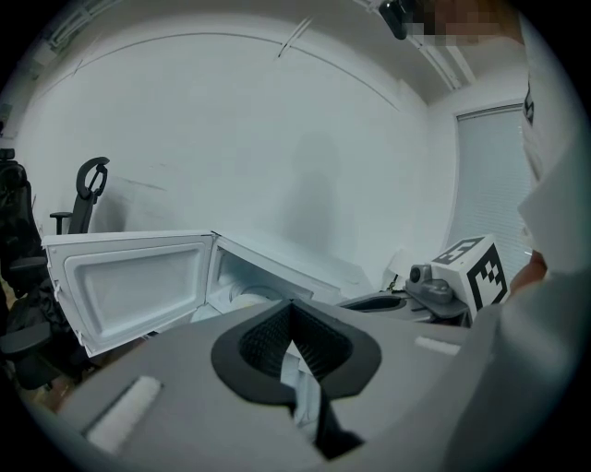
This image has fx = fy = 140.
I'd like the distance from the camera to pixel (321, 182).
=> about 69.6 cm
Please report the distance between the lens and pixel (179, 133).
=> about 46.2 cm
Depth of pixel (337, 183) from the viewer?
=> about 71.9 cm
What's the depth to pixel (279, 161)?
=> about 62.2 cm
Estimate how far pixel (324, 219) lies from pixel (337, 183) in the physical scene.
=> about 21.2 cm
Pixel (331, 285) or pixel (401, 280), farther from camera?
=> pixel (401, 280)
Could you estimate how far pixel (324, 219) is from the camera?
=> about 74.0 cm
